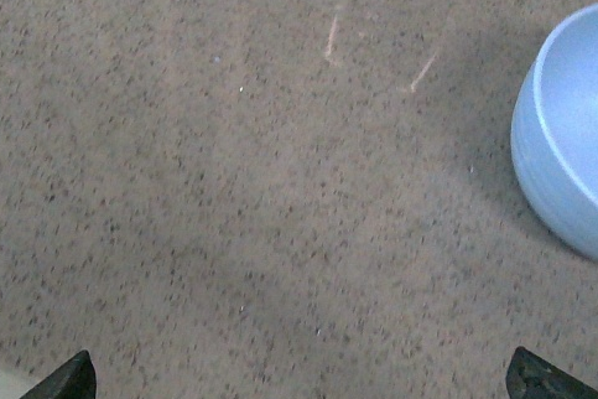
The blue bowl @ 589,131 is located 26 centimeters from the end effector's fingertips.
